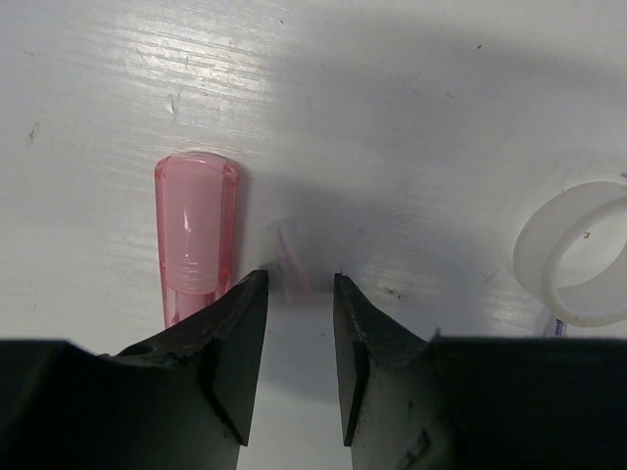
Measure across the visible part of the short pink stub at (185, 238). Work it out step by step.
Actual span ≈ 2.7 cm
Edges: (158, 240), (235, 236)
Span in pixels = √((235 - 158)² + (240 - 236)²) = 77 px
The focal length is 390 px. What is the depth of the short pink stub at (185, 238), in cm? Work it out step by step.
Depth = focal length × actual span / span in pixels = 390 × 2.7 / 77 = 13.7 cm
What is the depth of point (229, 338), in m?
0.09
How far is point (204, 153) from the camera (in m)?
0.13
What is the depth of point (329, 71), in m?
0.12
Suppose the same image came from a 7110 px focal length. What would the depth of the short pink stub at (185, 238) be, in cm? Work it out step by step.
Depth = focal length × actual span / span in pixels = 7110 × 2.7 / 77 = 249.3 cm
